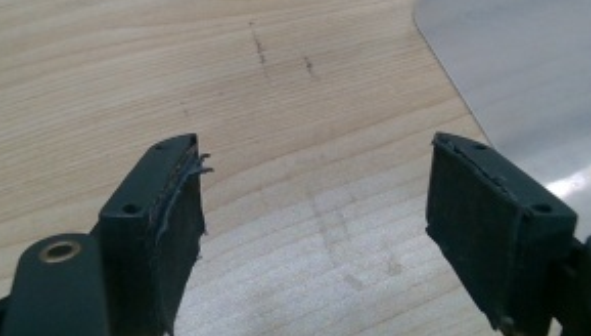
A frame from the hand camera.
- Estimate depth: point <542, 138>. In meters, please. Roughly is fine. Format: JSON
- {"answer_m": 0.16}
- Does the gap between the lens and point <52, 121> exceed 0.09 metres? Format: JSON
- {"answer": true}
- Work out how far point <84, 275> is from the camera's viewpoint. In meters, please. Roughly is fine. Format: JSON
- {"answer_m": 0.06}
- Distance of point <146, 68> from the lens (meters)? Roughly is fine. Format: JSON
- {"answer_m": 0.22}
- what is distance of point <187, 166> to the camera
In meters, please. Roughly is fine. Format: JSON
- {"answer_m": 0.09}
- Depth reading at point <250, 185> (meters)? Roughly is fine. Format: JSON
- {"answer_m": 0.19}
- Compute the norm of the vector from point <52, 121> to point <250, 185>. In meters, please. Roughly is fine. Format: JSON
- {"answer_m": 0.10}
